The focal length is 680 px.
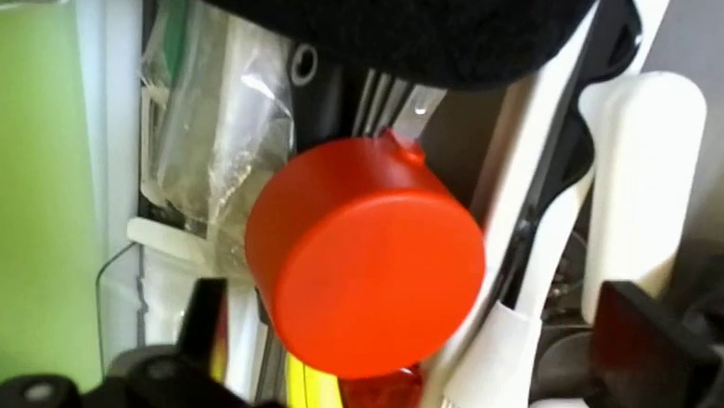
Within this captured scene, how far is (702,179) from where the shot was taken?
26.6 centimetres

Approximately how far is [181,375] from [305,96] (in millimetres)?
185

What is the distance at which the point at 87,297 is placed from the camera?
0.37 metres

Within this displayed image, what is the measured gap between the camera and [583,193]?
0.27 m

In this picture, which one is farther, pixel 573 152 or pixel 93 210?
pixel 93 210

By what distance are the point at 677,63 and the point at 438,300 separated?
117 millimetres

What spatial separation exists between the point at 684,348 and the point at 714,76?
0.15 metres

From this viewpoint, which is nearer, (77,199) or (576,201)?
(576,201)

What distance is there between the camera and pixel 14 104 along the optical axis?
0.33 m

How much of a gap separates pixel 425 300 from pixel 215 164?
4.10 inches

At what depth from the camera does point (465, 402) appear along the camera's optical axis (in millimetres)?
315

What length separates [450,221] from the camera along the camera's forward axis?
251mm

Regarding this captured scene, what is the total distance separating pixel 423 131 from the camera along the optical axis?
288 mm

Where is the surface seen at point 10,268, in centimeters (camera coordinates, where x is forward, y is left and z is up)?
(37.7, 20.6, -3.7)

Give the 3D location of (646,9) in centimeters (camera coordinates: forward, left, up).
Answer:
(24.1, -9.3, 6.4)

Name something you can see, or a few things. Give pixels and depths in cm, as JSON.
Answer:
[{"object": "white brush", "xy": [494, 365], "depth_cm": 30.3}, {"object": "red cup", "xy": [378, 282], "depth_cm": 25.0}]

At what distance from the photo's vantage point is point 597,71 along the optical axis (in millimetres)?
250

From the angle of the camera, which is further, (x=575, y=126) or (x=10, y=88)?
(x=10, y=88)
